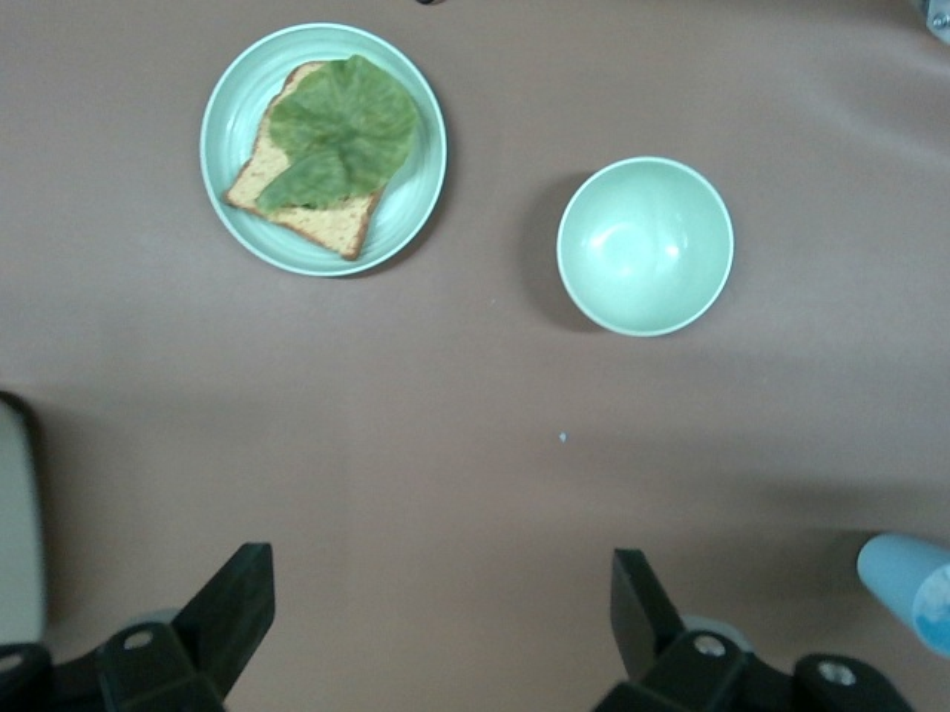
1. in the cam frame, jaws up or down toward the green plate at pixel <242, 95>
Up
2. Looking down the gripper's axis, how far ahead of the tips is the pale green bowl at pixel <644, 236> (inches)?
About 13 in
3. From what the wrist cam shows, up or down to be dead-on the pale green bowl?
Up
